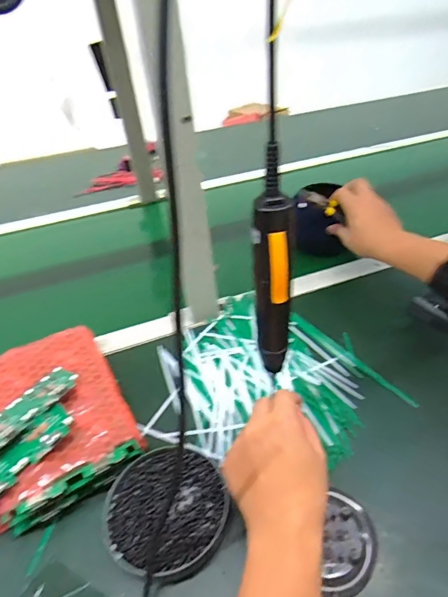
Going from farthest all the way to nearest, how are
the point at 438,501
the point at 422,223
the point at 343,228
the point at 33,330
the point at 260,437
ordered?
the point at 422,223
the point at 33,330
the point at 343,228
the point at 438,501
the point at 260,437

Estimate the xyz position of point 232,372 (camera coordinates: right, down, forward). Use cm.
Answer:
(1.2, 9.5, 51.9)

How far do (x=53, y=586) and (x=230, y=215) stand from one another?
0.772 m

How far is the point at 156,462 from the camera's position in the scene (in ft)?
1.389

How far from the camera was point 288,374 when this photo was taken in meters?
0.504

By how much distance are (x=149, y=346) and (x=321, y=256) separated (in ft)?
1.092

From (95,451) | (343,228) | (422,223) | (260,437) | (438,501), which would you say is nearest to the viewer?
(260,437)

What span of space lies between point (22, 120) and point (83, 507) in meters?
2.417

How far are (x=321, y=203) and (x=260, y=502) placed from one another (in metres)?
0.454

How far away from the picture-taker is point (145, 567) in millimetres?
350

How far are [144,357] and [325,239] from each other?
358mm

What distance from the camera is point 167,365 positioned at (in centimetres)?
54.2

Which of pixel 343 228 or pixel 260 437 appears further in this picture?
pixel 343 228

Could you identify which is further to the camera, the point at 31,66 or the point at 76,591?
the point at 31,66

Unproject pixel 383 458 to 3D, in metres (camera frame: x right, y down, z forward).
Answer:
(0.206, 0.205, 0.513)

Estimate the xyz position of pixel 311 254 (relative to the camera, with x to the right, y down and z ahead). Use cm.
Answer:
(15.4, -7.8, 70.2)

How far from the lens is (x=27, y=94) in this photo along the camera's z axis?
2.182 m

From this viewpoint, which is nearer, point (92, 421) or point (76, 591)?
point (76, 591)

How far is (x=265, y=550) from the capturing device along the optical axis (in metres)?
0.304

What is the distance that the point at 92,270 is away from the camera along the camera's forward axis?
28.32 inches

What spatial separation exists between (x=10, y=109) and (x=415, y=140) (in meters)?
2.100

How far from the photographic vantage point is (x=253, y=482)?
0.335 m

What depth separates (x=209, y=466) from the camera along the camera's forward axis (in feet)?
1.362
